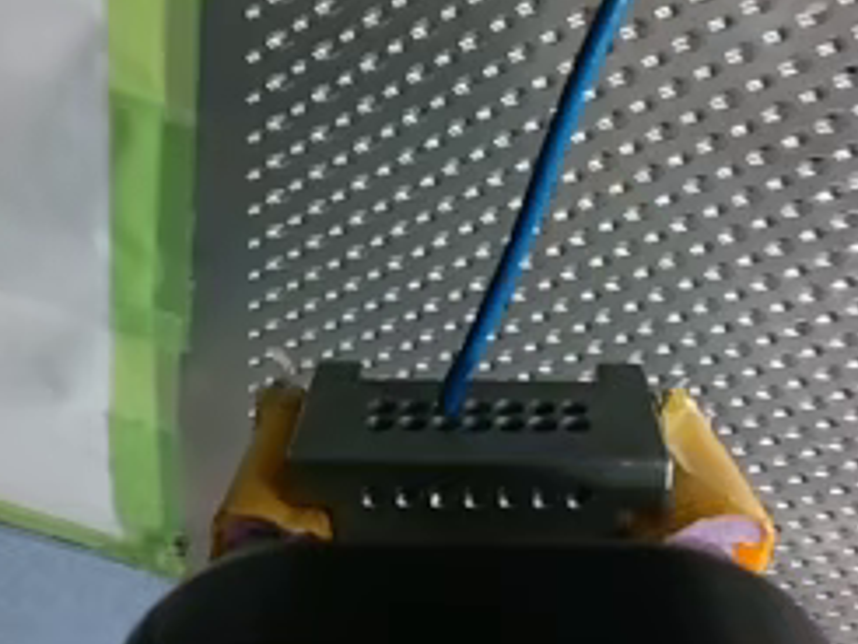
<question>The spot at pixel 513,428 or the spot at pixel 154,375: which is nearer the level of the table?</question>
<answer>The spot at pixel 154,375.</answer>
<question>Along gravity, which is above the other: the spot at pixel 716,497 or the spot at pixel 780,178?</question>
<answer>The spot at pixel 716,497.</answer>
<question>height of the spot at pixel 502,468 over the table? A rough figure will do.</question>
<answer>Approx. 30 cm.</answer>
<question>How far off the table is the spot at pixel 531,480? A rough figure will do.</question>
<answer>Approx. 30 cm.</answer>
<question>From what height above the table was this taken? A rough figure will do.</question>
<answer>Approx. 38 cm.</answer>
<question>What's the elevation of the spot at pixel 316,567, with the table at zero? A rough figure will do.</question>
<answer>Approx. 33 cm.</answer>
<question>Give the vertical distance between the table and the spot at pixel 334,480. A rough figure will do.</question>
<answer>Approx. 31 cm.</answer>
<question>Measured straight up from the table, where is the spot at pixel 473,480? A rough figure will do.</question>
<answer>Approx. 30 cm.</answer>
